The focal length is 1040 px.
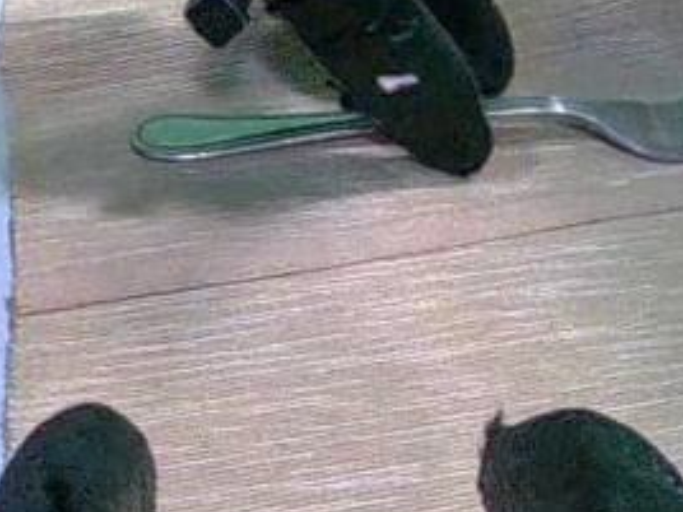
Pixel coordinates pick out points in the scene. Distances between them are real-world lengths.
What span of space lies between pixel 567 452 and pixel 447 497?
122 millimetres

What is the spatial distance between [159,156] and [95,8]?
3.41 inches

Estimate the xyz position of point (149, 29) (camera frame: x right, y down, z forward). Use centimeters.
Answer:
(-6.1, -7.1, 33.1)

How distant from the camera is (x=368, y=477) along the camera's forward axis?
8.18 inches

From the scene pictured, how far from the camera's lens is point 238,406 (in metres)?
0.222

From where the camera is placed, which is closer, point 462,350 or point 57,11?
point 462,350

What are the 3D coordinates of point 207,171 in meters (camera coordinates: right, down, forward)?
(-0.037, -0.022, 0.281)

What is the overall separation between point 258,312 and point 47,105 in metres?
0.108

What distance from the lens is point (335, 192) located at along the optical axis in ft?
0.899

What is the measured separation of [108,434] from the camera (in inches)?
3.58

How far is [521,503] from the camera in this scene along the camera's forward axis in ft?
0.296

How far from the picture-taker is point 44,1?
1.157 feet

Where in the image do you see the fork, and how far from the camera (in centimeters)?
(656,118), 28.9 centimeters

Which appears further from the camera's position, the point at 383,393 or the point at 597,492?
the point at 383,393

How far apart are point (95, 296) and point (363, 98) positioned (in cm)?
8.3

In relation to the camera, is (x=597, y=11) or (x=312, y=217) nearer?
(x=312, y=217)

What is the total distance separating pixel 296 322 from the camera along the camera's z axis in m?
0.240

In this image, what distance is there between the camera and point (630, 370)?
22.9cm
